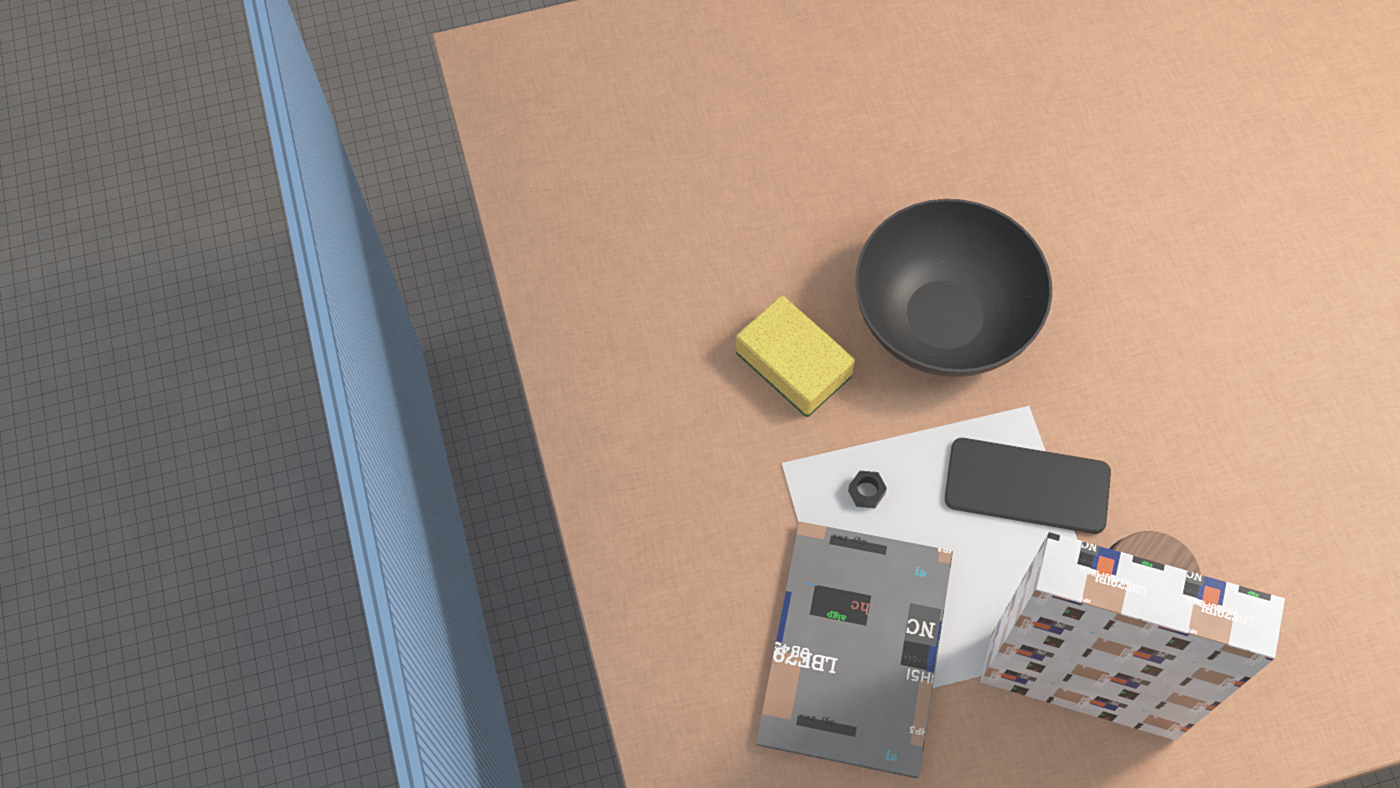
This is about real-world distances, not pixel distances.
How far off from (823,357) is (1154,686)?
455 mm

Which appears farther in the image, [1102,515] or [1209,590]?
[1102,515]

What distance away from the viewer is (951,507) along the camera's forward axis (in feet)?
5.118

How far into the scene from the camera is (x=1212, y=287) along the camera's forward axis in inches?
65.58

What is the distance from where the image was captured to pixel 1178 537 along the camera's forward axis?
1.553 metres

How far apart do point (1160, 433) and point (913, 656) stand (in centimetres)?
34.8

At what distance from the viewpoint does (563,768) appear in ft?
7.281

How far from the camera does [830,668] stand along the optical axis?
4.893ft

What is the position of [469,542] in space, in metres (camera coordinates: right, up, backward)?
(-0.340, -0.219, -2.357)

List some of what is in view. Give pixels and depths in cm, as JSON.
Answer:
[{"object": "box", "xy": [1129, 637], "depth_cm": 126.3}, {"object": "nut", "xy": [872, 480], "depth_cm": 156.8}]

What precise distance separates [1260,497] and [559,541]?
1.099 meters

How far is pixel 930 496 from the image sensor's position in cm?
157.1

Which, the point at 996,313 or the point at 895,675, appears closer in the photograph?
the point at 895,675

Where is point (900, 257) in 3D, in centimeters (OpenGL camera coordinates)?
(20.8, 14.2, -165.9)

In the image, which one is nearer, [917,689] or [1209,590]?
[1209,590]

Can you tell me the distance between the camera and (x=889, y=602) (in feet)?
4.977

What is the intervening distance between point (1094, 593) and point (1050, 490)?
342 mm

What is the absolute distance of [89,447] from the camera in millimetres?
2427
